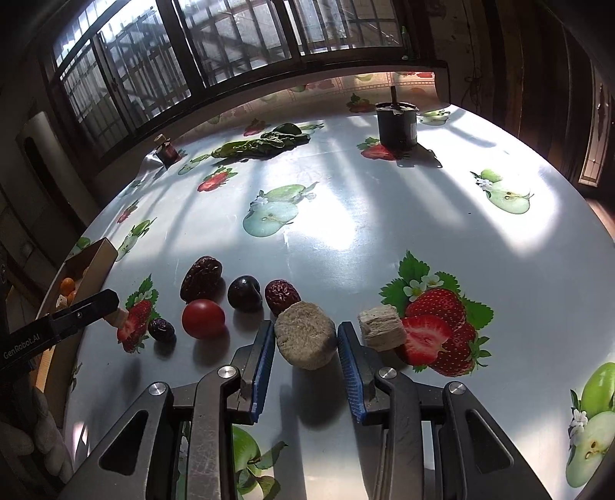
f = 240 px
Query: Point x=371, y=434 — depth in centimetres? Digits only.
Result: 9.7
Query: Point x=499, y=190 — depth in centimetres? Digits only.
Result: 17.9
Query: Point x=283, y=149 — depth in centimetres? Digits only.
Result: 35.9
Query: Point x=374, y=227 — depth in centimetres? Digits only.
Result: 19.2
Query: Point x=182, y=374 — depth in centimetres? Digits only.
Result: 14.4
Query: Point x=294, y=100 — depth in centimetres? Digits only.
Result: 47.4
